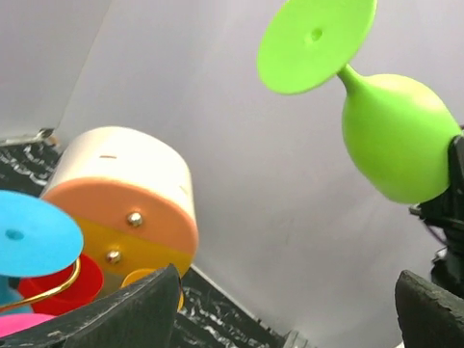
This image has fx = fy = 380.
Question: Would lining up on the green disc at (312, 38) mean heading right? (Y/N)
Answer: Y

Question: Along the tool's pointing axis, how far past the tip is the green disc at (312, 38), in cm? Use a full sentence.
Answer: The forward offset of the green disc at (312, 38) from the gripper's fingertips along the approach axis is 12 cm.

